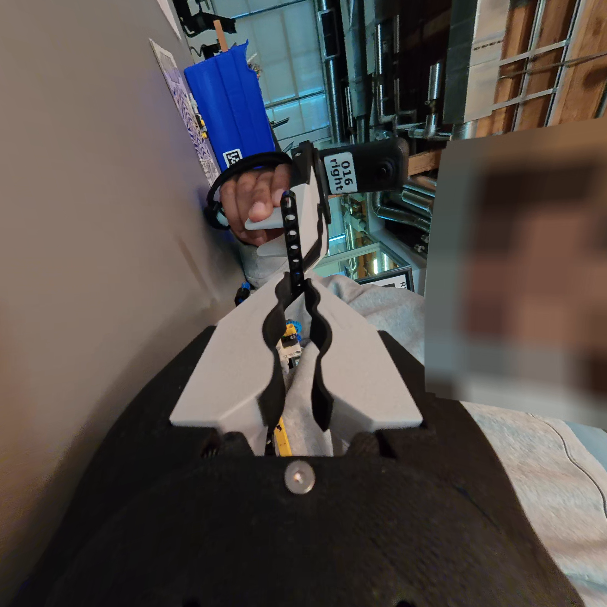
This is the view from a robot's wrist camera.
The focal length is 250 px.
Q: Does the camera see the point at (417, 29) at a greater distance than the point at (328, 38)? Answer yes or no.
A: no
Q: Does the camera see the point at (383, 477) at a greater distance than the point at (39, 187)? Answer yes or no.
A: no
Q: Does the camera see the point at (279, 269) at a greater distance than the point at (179, 165)? Answer yes or no.
A: yes
Q: So how far away from us is the point at (395, 71) in this picture? Answer in a sentence.
A: The camera is 3.709 meters from the point at (395, 71).
